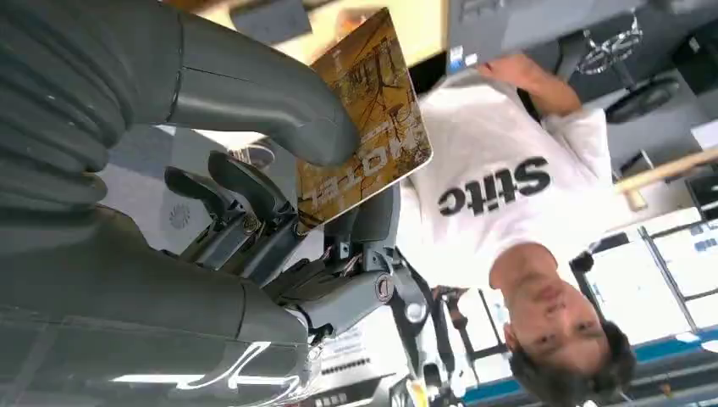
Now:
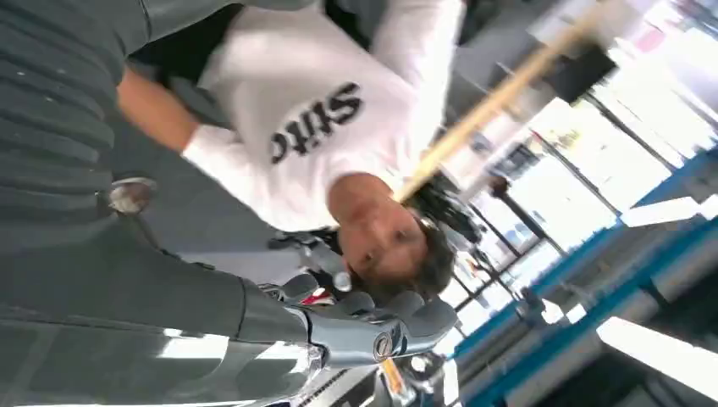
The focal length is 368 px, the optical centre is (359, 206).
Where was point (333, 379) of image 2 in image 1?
[339, 366]
